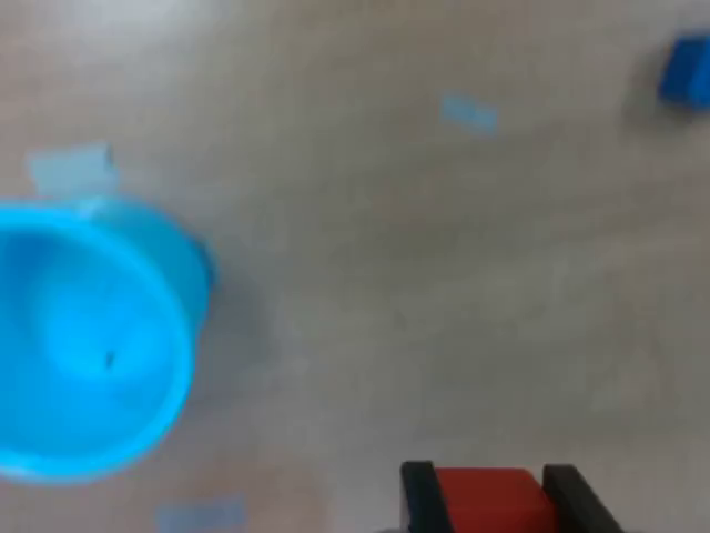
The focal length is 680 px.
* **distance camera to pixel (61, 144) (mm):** 273
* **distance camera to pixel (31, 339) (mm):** 282
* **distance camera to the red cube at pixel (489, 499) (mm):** 149
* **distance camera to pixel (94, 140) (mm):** 272
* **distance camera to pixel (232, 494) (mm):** 326
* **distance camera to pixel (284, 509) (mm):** 330
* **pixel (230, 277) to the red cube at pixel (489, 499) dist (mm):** 171
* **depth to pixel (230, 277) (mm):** 291
